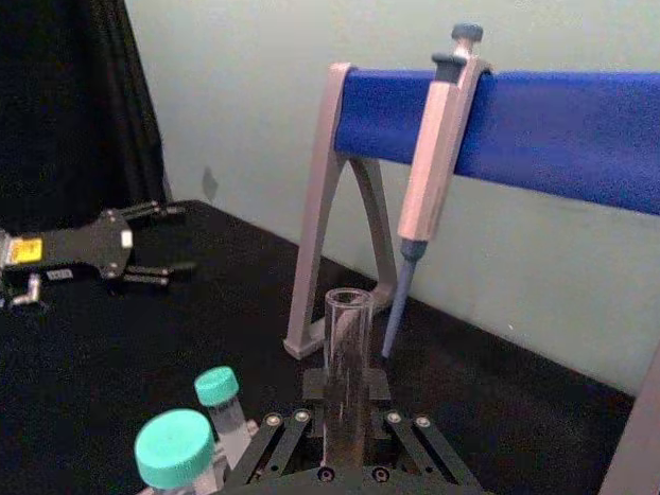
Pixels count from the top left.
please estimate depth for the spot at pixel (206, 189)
Roughly 34.0in
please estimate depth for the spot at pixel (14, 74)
Roughly 30.3in
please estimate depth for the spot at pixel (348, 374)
Roughly 5.5in
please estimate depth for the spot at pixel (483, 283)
Roughly 17.7in
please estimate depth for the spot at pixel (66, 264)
Roughly 13.7in
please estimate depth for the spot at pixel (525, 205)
Roughly 15.3in
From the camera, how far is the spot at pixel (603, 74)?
Roughly 8.8in
